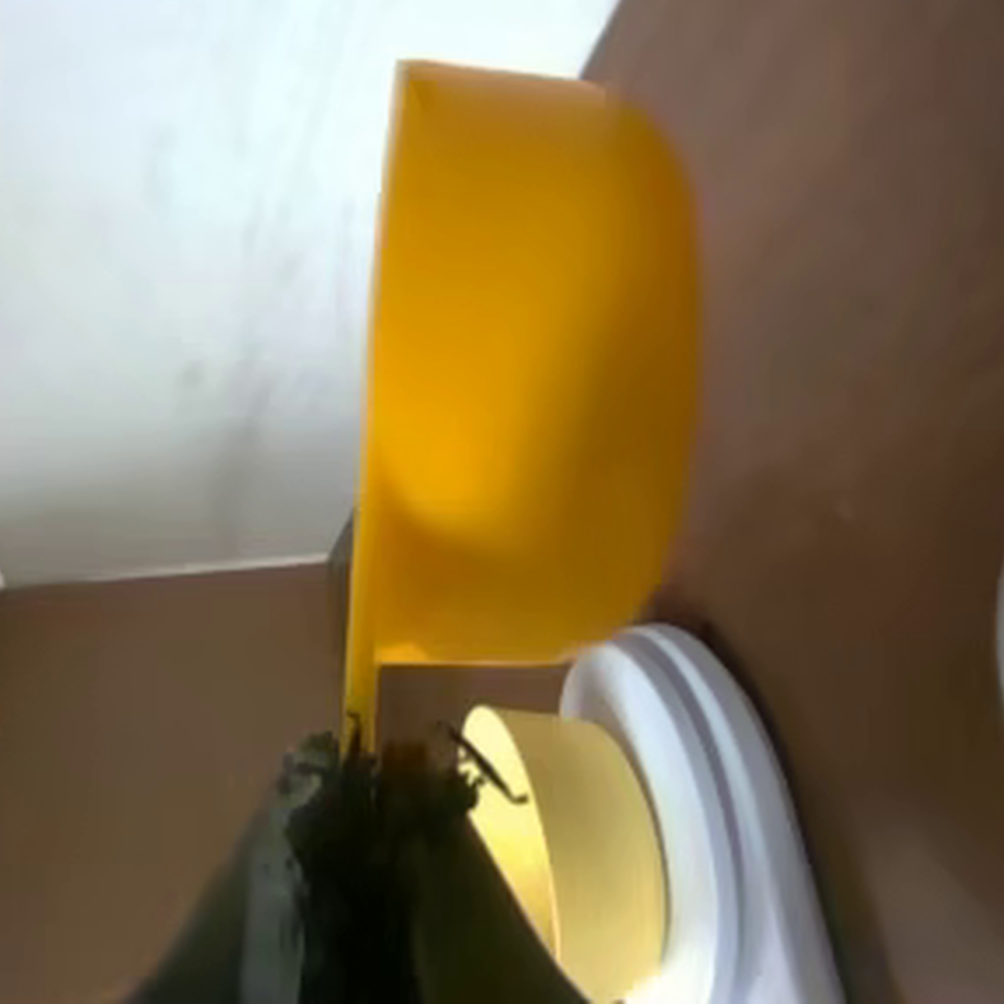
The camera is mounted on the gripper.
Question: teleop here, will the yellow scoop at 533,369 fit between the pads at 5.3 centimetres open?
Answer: Yes

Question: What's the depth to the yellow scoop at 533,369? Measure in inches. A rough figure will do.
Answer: 4 inches from the camera.

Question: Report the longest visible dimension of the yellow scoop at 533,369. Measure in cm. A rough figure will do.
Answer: It comes to about 5 centimetres.

